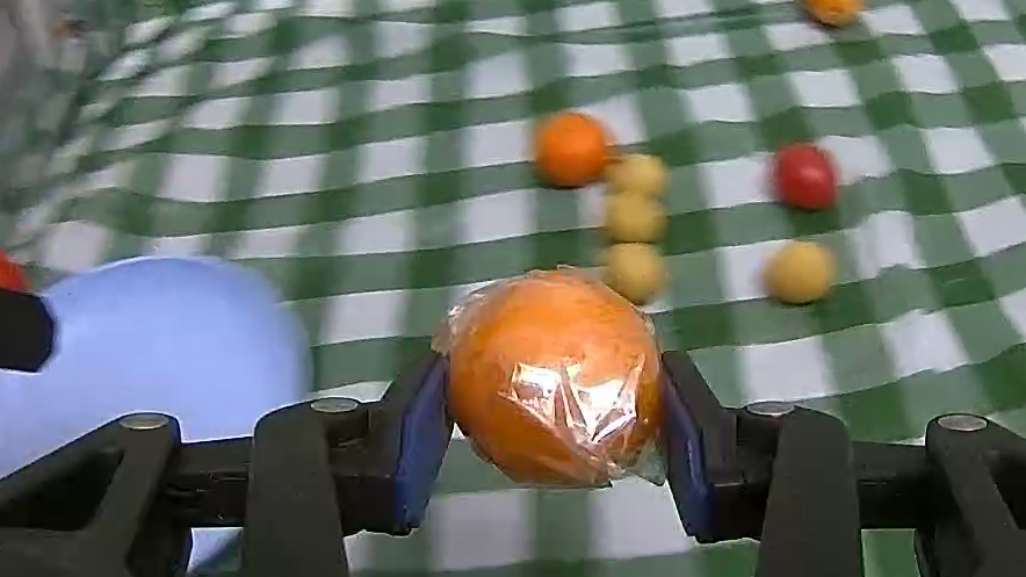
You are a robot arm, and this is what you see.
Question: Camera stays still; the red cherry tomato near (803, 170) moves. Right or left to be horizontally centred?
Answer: left

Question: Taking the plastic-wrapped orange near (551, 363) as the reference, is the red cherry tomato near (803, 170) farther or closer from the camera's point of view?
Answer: farther

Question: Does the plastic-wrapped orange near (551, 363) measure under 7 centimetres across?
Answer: yes

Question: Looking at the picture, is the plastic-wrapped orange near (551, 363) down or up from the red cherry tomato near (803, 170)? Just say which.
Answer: down

